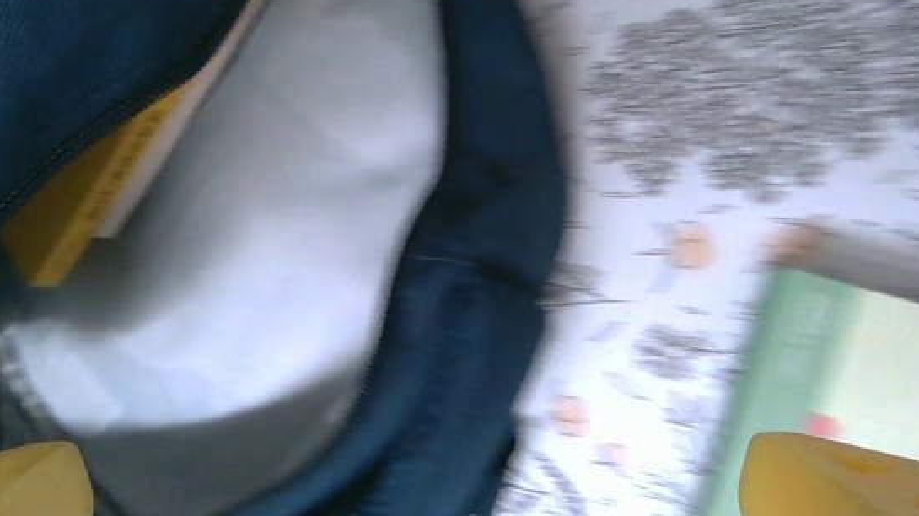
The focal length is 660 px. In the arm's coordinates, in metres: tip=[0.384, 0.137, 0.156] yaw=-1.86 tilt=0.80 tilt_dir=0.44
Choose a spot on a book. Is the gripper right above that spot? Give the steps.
Book: at (845, 354)
Going straight down, the gripper lands at: (660, 371)
Offset right in the image ~ 0.051 m
Offset up in the image ~ 0.008 m
Image right, in the arm's axes = (cos(yaw), sin(yaw)) = (cos(-1.86), sin(-1.86)) = (-0.285, -0.958)
Image up, in the arm's axes = (-sin(yaw), cos(yaw)) = (0.958, -0.285)
Move = offset right * image right + offset up * image up = 0.051 * (-0.285, -0.958) + 0.008 * (0.958, -0.285) = (-0.007, -0.051) m
Target = tip + move = (0.384, 0.137) + (-0.007, -0.051) = (0.377, 0.086) m
Distance to move = sqrt((-0.007)**2 + (-0.051)**2) = 0.051 m
Lined up (within 0.02 m)? 0.051 >= 0.02, so no
